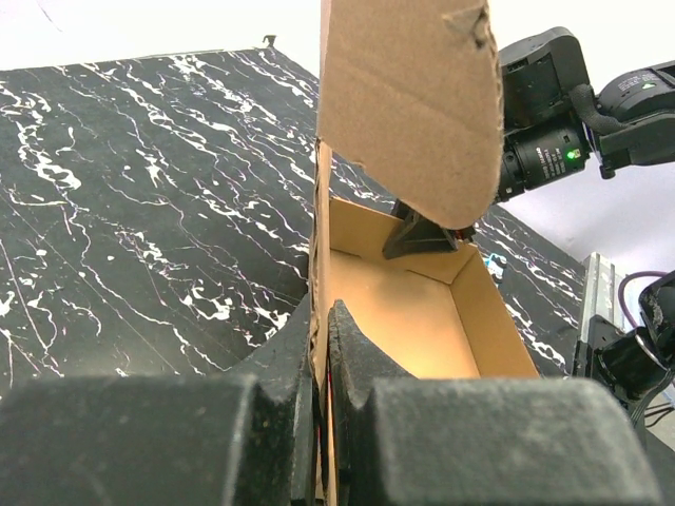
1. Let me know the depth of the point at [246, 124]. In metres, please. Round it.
0.57
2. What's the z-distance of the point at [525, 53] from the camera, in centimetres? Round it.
30
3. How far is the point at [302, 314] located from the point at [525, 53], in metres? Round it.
0.29
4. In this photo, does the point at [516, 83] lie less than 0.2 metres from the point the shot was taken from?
no
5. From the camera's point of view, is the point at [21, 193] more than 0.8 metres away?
no
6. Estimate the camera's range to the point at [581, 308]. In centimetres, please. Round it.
59
